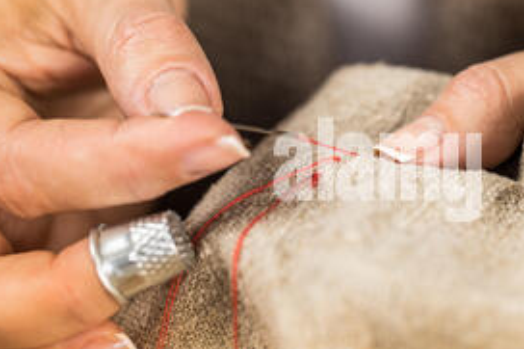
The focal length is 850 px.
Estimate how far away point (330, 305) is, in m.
0.152
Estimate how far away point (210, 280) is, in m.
0.182
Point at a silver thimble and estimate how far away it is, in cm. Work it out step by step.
Location: (139, 253)
Opposite edges: (95, 268), (187, 238)
Apparent size = √((187 − 95)² + (268 − 238)²) = 97 px
Physical size ≈ 2.0 cm
Distance = focal length × physical size ÷ apparent size = 850 × 2.0 ÷ 97 = 17.5 cm
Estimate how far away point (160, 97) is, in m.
0.177
